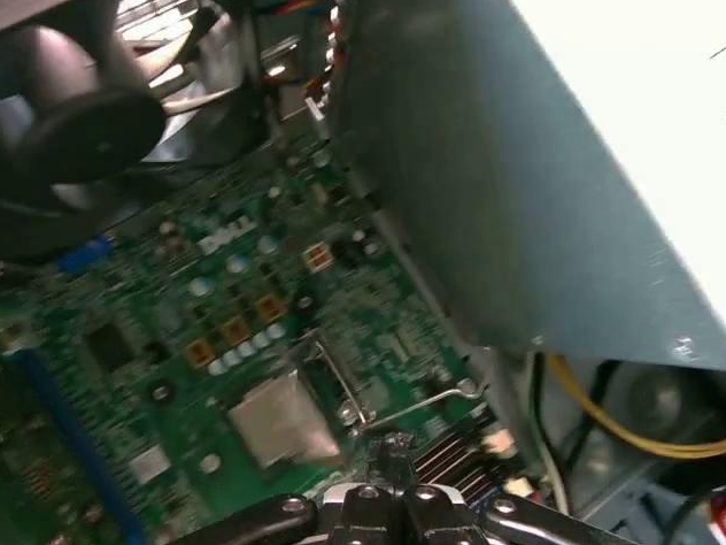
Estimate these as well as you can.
- How far does pixel 318,189 lie from the point of view of this shot?
[A] 22.2cm
[B] 46.1cm
- A
- Which is the far one, pixel 473,259 or pixel 423,383?
[A] pixel 423,383
[B] pixel 473,259
- A
- Length of the straight line joining pixel 386,233 and pixel 639,321?
[A] 14.0cm
[B] 6.8cm
- A
- Of pixel 639,321 and pixel 386,233, which sits deeper in the scene?
[A] pixel 639,321
[B] pixel 386,233
- B
- Could you estimate how far pixel 74,365 is from the camera?
[A] 38.6cm
[B] 75.9cm
[C] 149.2cm
[D] 19.7cm
- D
- the depth at pixel 275,262?
[A] 31.5cm
[B] 21.5cm
- B
